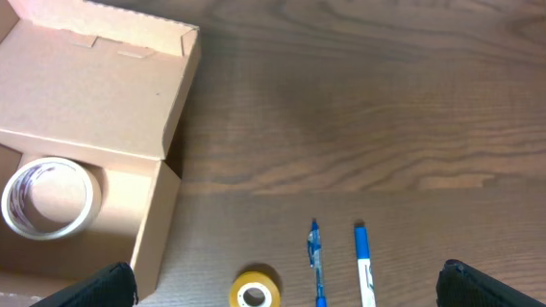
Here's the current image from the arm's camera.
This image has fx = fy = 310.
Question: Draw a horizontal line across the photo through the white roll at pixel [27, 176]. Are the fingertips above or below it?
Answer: below

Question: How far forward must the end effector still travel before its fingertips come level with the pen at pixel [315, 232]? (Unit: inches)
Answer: 9.8 inches

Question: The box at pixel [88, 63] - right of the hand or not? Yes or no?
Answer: no

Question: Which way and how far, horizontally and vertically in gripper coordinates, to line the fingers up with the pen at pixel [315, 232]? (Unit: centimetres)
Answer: right 3.8 centimetres / down 15.8 centimetres

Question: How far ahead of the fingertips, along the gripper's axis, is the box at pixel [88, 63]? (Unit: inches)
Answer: 10.4 inches

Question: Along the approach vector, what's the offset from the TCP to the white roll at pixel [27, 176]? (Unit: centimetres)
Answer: 23.5 centimetres

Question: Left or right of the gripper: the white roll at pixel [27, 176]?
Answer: left

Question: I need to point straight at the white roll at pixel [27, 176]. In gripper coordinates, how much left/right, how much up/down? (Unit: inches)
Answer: left 11.2 inches / down 3.0 inches

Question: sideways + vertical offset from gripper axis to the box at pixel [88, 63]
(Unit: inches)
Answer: left 8.0 inches / up 1.6 inches

